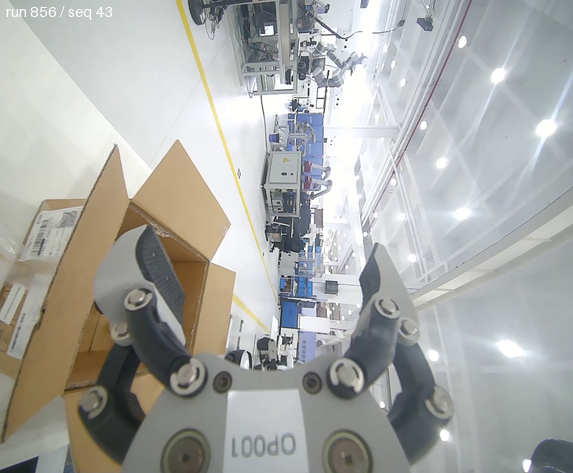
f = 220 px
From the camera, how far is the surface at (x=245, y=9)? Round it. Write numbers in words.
Nine feet
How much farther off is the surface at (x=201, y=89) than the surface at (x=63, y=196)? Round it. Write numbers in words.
Six feet
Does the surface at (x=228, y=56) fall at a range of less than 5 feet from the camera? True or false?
False
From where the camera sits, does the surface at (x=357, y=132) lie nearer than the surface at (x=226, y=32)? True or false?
False
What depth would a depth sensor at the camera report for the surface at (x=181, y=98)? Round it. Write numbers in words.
Six feet
